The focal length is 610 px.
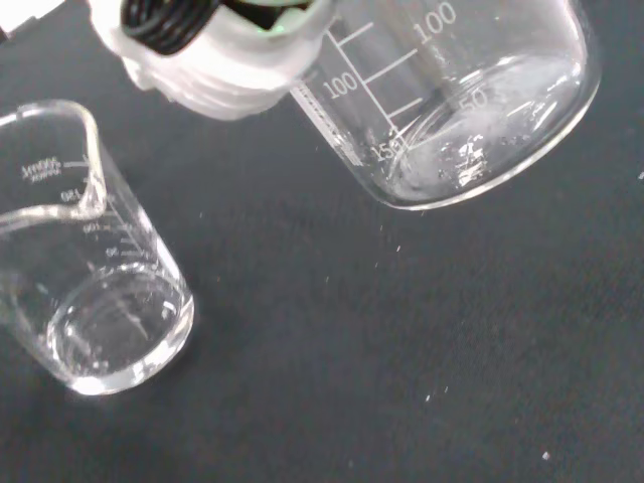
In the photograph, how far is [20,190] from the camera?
24.6 centimetres

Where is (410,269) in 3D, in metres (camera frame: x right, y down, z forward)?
(0.037, 0.012, 0.263)

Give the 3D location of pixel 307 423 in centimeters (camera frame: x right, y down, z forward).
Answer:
(-0.6, 6.5, 22.2)

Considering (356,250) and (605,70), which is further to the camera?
(605,70)

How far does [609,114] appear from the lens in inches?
12.23

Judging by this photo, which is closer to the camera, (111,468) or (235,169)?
(111,468)

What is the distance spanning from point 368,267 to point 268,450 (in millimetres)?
90

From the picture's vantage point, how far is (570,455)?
19.8 centimetres

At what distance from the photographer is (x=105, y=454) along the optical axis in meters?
0.228

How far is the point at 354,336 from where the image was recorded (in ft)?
0.801

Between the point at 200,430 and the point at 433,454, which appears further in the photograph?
the point at 200,430

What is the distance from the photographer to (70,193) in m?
0.253

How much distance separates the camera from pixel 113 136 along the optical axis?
0.379 meters

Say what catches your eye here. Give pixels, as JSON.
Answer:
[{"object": "held beaker", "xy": [473, 101]}, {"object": "standing beaker", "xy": [87, 283]}]

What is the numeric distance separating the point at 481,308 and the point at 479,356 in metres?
0.023

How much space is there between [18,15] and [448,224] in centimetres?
44.9

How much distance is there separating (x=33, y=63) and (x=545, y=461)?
1.457ft

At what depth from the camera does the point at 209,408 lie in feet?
0.765
